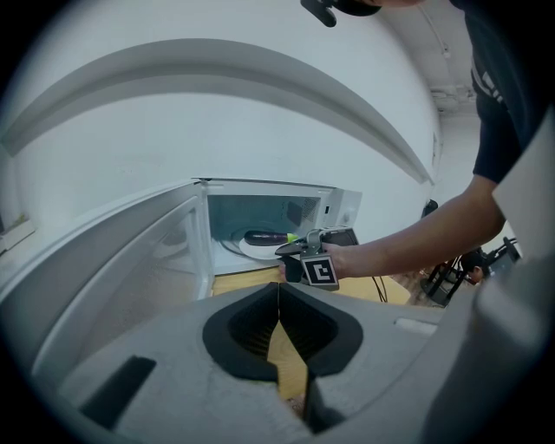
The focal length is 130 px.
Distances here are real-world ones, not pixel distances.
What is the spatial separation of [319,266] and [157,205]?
22.4 cm

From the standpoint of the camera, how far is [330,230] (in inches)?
10.49

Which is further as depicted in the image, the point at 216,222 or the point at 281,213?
the point at 281,213

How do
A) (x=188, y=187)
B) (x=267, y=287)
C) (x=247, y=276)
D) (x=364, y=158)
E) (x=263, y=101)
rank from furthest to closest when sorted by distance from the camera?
(x=364, y=158) > (x=263, y=101) > (x=247, y=276) > (x=188, y=187) > (x=267, y=287)

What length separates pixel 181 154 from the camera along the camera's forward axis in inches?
16.64

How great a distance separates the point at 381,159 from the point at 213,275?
1352 mm

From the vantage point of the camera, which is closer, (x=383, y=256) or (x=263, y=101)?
(x=383, y=256)

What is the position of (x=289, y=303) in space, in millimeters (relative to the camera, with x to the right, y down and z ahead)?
(8, 62, 87)

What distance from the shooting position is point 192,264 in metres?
0.189

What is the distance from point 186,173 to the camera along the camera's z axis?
17.85 inches

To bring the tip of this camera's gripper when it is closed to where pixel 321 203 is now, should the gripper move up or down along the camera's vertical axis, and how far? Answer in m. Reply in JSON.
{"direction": "up", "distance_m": 0.100}

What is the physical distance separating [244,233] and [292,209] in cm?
20.4

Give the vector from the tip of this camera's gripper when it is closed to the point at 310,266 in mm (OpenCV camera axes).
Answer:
(48, 26, 102)

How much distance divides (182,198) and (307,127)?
2.226 feet

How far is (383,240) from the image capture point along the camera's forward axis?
18.0cm

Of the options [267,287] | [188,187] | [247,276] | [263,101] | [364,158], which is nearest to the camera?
[267,287]

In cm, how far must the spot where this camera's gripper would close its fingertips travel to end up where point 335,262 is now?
13.7

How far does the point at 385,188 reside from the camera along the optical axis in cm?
101.8

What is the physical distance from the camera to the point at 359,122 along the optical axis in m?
0.682

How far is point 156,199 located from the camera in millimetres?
89

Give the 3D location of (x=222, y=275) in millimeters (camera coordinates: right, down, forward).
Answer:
(-153, 153, 329)

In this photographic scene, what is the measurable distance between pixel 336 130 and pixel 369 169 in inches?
17.34

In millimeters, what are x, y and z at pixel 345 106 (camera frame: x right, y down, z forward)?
(403, -683, 582)

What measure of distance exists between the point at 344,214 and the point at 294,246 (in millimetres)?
180

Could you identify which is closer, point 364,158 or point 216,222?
point 216,222

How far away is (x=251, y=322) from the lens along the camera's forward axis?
0.069 m

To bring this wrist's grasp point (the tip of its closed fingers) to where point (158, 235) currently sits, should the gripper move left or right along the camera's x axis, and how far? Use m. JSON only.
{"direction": "left", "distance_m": 0.119}
